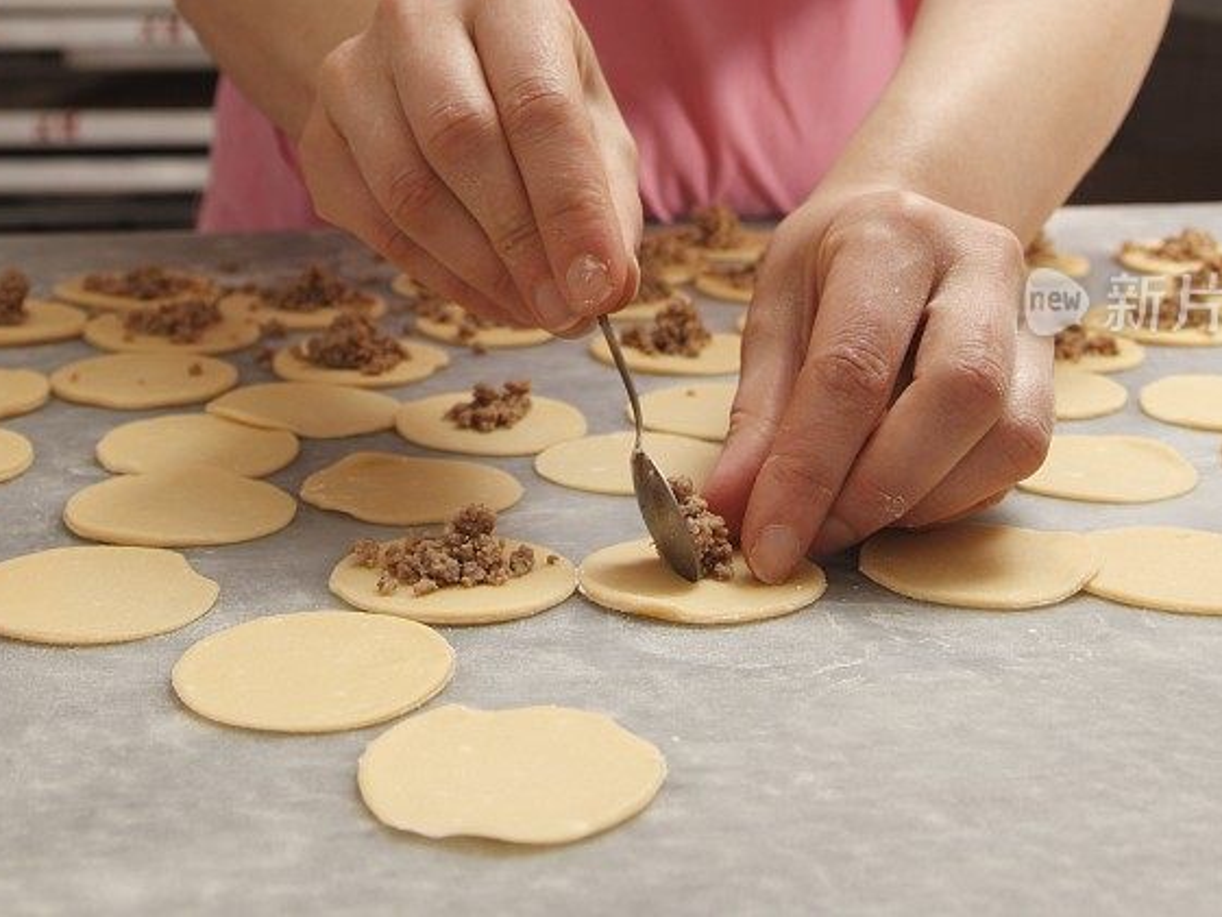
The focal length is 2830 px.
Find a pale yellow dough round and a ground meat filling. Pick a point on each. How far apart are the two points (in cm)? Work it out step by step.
Pale yellow dough round: pixel (508, 774), depth ≈ 78.6 cm
Ground meat filling: pixel (447, 556), depth ≈ 91.2 cm
Difference across the image ≈ 5.5 cm
Depth difference = 91.2 - 78.6 = 12.6 cm
Straight-line distance = √(difference across the image² + depth difference²) = √(5.5² + 12.6²) = 13.7 cm
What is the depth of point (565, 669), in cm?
85.4
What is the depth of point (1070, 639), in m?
0.873
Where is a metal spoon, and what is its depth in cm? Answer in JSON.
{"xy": [654, 486], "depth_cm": 91.7}
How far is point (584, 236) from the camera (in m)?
0.908
